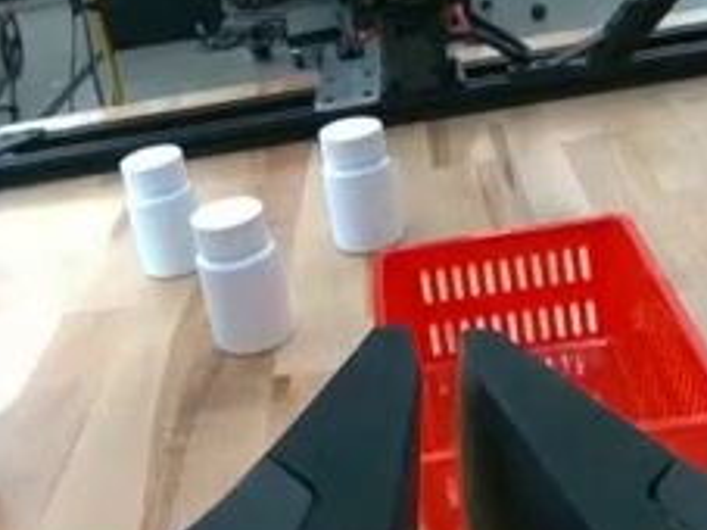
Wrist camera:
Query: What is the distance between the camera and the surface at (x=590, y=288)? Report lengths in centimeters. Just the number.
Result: 45.7
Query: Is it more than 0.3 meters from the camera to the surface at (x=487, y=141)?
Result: Yes.
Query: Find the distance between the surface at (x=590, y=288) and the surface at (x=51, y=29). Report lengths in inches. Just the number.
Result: 148.5
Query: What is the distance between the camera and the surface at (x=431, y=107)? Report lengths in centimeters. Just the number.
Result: 78.1
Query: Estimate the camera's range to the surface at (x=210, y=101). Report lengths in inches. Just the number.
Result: 34.6
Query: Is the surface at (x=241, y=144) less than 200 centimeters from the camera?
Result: Yes.
